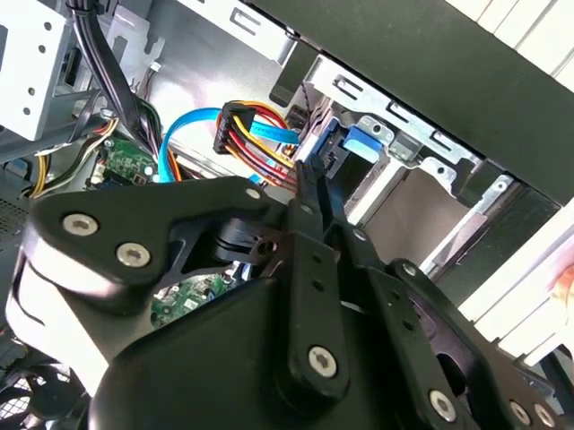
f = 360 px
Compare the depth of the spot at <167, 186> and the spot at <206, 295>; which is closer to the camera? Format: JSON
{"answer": "spot at <167, 186>"}
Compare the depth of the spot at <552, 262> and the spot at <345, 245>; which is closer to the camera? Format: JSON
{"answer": "spot at <345, 245>"}
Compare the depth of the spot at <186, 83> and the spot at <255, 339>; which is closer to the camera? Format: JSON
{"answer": "spot at <255, 339>"}
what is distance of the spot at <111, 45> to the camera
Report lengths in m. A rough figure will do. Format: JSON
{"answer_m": 0.25}
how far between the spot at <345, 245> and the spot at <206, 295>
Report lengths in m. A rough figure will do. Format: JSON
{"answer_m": 0.29}
